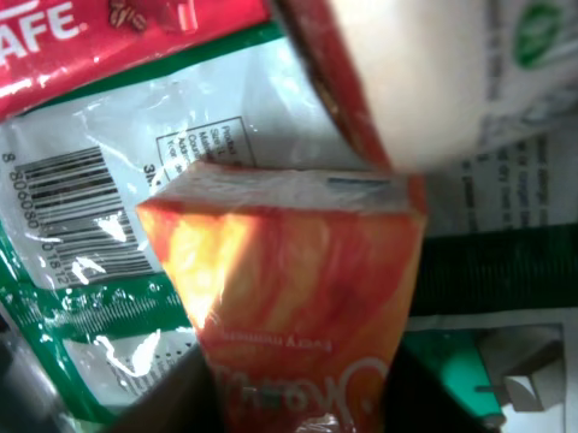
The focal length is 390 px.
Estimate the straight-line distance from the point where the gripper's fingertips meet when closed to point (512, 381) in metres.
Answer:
0.054

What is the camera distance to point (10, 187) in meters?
0.110

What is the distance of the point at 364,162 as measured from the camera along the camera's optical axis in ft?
0.270

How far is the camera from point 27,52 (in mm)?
84

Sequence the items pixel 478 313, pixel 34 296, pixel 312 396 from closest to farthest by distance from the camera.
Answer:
pixel 312 396 < pixel 478 313 < pixel 34 296

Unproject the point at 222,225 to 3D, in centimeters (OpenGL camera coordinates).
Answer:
(-1.1, -0.1, -6.5)

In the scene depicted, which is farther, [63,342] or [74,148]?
[63,342]

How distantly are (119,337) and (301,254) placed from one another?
0.286ft

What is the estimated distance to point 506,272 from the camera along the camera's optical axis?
0.281 feet

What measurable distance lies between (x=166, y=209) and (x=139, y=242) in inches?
1.74

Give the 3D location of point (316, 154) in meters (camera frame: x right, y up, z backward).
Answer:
(0.006, 0.014, -0.087)

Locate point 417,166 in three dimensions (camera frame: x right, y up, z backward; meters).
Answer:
(0.026, 0.010, -0.079)

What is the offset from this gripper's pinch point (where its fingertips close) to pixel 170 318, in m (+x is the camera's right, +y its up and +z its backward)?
(-0.037, 0.004, -0.020)

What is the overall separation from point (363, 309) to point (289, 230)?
1.8cm

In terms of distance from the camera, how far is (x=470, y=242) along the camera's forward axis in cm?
8.5

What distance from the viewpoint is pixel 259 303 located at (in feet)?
0.216

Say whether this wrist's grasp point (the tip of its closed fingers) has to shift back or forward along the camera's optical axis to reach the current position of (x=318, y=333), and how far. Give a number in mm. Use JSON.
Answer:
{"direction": "back", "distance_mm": 30}

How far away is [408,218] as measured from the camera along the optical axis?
60 millimetres

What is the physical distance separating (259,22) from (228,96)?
17 millimetres

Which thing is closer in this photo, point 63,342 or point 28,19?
point 28,19

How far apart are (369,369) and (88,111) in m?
0.084

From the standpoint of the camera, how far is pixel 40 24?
0.082 meters

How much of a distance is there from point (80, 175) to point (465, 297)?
0.100 meters

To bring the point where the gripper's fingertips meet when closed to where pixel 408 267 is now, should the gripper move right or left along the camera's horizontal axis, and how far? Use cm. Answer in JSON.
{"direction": "right", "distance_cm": 1.6}

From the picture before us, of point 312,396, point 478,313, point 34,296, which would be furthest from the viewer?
point 34,296

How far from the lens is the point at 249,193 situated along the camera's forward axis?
71 mm

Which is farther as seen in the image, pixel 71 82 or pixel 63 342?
pixel 63 342
